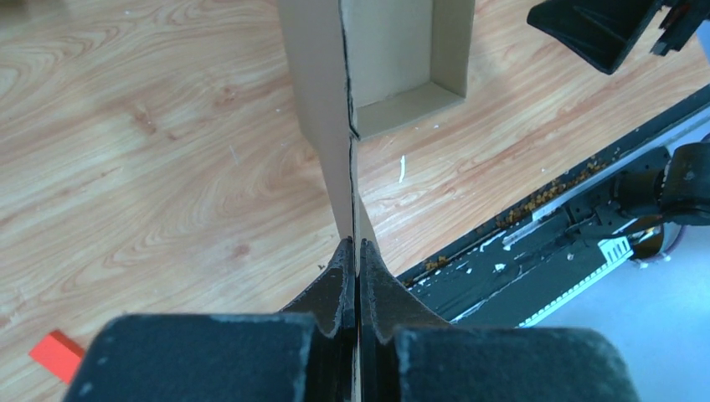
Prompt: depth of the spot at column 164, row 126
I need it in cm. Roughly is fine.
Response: About 38 cm.

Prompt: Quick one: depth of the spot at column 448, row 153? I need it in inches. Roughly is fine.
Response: Somewhere near 18 in.

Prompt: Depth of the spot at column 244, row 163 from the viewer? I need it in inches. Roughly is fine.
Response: Depth: 16 in.

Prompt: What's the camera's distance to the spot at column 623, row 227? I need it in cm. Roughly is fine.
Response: That's 50 cm.

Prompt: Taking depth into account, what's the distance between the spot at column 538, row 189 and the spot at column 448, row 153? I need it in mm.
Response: About 154 mm.

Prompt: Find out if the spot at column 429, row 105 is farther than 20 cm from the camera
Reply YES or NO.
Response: YES

